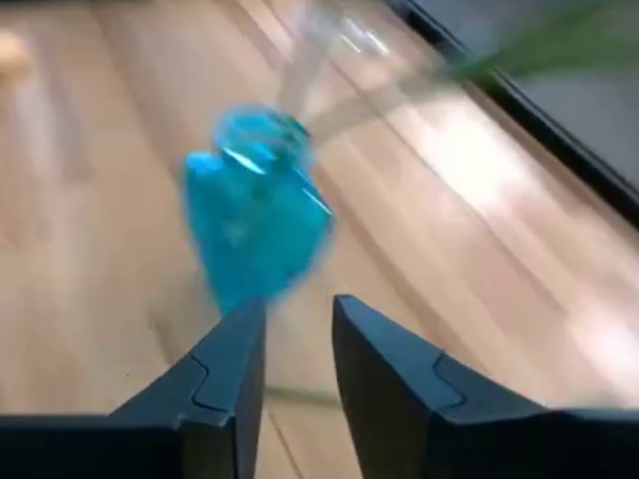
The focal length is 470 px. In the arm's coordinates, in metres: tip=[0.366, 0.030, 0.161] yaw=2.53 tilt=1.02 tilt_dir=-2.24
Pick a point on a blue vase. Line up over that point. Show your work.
Blue vase: pixel (259, 213)
Spot straight below the gripper: (254, 476)
Gap right in the picture ≈ -0.005 m
Gap up in the picture ≈ 0.104 m
Picture right, in the arm's axes = (cos(yaw), sin(yaw)) = (cos(2.53), sin(2.53)) = (-0.819, 0.574)
Picture up, in the arm's axes = (-sin(yaw), cos(yaw)) = (-0.574, -0.819)
Move = gap right · picture right + gap up · picture up = -0.005 · (-0.819, 0.574) + 0.104 · (-0.574, -0.819) = (-0.056, -0.088) m
Goal = tip + move = (0.366, 0.030) + (-0.056, -0.088) = (0.310, -0.058) m
Length of the move = √((-0.056)² + (-0.088)²) = 0.104 m
Lined up before the move (within 0.02 m)? 0.104 ≥ 0.02, so no
